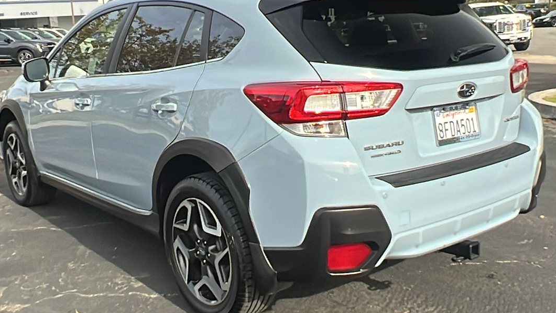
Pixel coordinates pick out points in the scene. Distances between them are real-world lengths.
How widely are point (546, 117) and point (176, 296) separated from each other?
24.6 ft

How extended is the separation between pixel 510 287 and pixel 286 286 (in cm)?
149

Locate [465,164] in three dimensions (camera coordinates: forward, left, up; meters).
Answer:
(3.13, -0.91, -0.04)

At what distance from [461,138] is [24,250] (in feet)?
10.1

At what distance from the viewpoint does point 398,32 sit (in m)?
3.12

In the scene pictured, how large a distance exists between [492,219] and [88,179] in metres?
2.61

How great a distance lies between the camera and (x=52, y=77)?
4.78 metres

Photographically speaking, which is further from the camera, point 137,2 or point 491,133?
point 137,2

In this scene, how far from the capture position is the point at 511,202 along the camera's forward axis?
339cm

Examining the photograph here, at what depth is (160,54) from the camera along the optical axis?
3.66m

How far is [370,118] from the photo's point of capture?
110 inches

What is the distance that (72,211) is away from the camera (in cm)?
535

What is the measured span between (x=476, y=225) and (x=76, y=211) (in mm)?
3450

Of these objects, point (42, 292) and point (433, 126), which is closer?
point (433, 126)

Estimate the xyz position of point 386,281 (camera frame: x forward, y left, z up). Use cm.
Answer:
(382, -65, -74)

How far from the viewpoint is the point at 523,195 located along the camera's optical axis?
3.47 metres

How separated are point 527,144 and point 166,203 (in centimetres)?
201

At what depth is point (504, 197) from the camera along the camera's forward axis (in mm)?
3335

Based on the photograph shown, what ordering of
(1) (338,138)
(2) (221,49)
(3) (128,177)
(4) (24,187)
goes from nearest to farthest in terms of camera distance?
(1) (338,138)
(2) (221,49)
(3) (128,177)
(4) (24,187)

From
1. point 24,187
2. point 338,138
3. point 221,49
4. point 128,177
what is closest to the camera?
point 338,138

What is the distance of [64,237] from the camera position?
4697 mm

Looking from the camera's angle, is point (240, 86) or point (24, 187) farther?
point (24, 187)

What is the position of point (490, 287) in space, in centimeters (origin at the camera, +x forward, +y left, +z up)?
(374, -123, -76)
